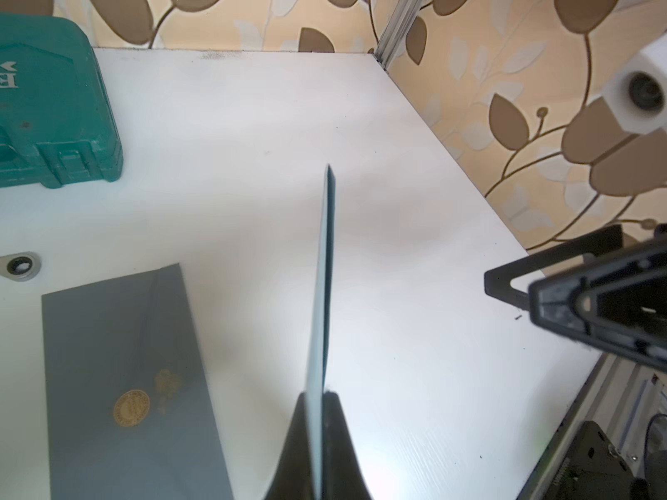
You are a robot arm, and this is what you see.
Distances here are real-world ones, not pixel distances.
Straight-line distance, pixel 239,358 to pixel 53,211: 22.8 cm.
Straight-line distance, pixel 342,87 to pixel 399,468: 56.4 cm.
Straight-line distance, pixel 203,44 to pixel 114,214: 34.9 cm.
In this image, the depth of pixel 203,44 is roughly 46.6 cm.
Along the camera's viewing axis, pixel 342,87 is 54.4 cm out.
